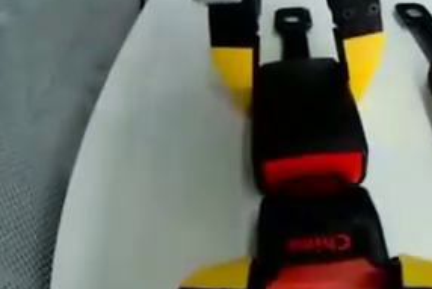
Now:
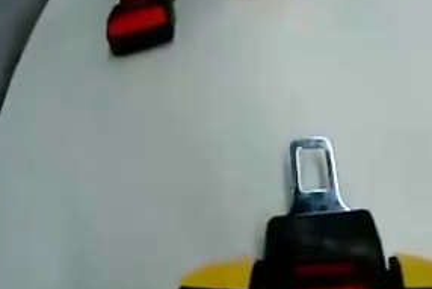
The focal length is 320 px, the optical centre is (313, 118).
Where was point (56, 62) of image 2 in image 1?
[137, 268]
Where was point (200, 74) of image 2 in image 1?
out of view
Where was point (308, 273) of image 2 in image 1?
moved
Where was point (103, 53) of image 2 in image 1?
out of view
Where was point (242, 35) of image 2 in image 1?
out of view
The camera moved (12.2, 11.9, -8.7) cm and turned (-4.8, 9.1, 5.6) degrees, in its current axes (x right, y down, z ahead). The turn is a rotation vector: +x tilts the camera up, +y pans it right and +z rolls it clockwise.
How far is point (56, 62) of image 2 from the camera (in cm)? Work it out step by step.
Same point in image 1: (137, 268)
Lens distortion: too large to triangulate
Depth by eye ≈ 20.5 cm
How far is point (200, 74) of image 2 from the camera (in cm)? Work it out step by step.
Same point in image 1: out of view, so can't triangulate
Depth by eye ≈ 20.2 cm
